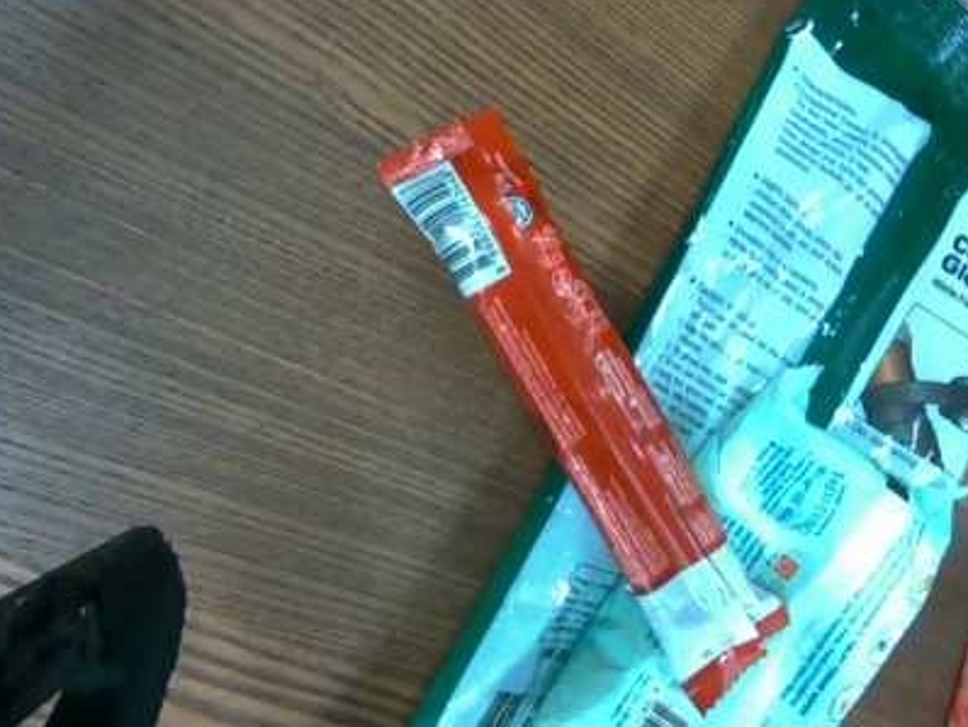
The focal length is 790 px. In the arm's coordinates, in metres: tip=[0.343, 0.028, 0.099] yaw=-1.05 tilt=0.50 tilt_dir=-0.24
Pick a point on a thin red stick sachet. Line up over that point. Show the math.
Thin red stick sachet: at (458, 178)
Spot straight below the gripper: (431, 381)
Offset right in the picture ≈ 0.005 m
Offset up in the picture ≈ 0.051 m
Picture right, in the arm's axes = (cos(yaw), sin(yaw)) = (cos(-1.05), sin(-1.05)) = (0.498, -0.867)
Picture up, in the arm's axes = (-sin(yaw), cos(yaw)) = (0.867, 0.498)
Move = offset right × picture right + offset up × picture up = 0.005 × (0.498, -0.867) + 0.051 × (0.867, 0.498) = (0.047, 0.021) m
Goal = tip + move = (0.343, 0.028) + (0.047, 0.021) = (0.390, 0.049) m
Length of the move = √(0.047² + 0.021²) = 0.051 m
Already lined up (within 0.02 m)? 0.051 ≥ 0.02, so no
